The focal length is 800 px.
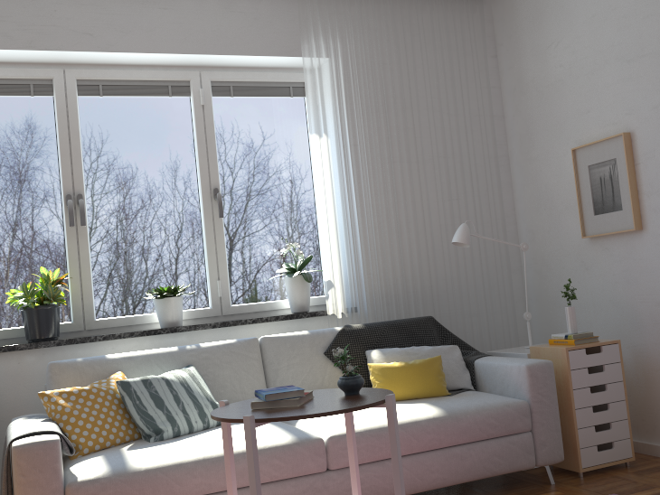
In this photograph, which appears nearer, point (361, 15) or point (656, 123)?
point (656, 123)

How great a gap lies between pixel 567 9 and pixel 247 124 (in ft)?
6.57

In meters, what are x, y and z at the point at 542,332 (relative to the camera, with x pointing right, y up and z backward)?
(1.35, -0.54, -5.06)

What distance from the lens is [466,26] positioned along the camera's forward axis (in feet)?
16.8

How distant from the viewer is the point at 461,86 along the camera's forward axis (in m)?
5.06

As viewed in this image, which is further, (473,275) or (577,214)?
(473,275)

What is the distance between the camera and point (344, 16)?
4791 mm

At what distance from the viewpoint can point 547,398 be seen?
383cm

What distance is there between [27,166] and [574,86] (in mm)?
3106

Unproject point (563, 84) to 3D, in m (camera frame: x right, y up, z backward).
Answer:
(1.38, 0.96, -4.69)

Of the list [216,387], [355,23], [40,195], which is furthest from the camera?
[355,23]

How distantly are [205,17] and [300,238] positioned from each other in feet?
4.61

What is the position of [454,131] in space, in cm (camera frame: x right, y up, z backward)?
(78, 73, -503)

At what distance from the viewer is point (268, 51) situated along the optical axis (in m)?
4.69

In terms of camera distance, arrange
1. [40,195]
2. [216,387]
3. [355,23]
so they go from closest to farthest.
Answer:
[216,387], [40,195], [355,23]

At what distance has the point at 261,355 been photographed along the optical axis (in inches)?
166

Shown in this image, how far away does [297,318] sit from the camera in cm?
458

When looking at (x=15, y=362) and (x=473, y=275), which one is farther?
(x=473, y=275)

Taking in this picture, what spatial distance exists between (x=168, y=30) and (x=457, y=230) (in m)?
1.96

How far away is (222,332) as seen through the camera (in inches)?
175

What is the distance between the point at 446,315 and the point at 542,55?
170 cm

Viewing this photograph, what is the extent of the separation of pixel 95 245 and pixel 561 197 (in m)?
2.72

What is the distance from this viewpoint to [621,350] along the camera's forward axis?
4.07 m
